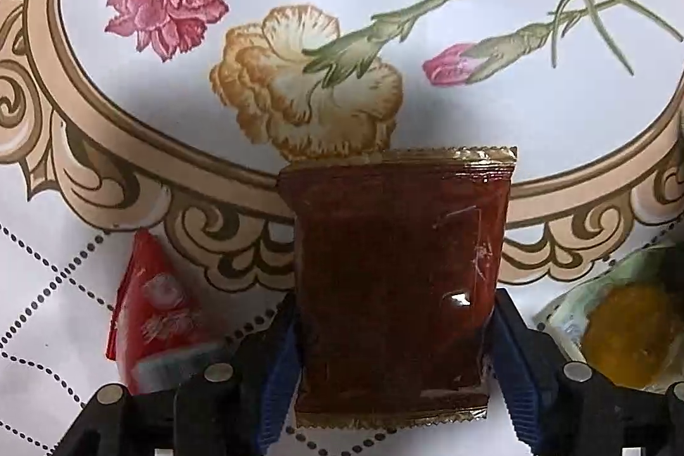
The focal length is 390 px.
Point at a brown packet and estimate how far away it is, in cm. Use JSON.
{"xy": [396, 285], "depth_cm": 9.6}
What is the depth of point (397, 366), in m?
0.098
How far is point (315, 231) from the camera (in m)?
0.095
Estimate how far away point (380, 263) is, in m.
0.095
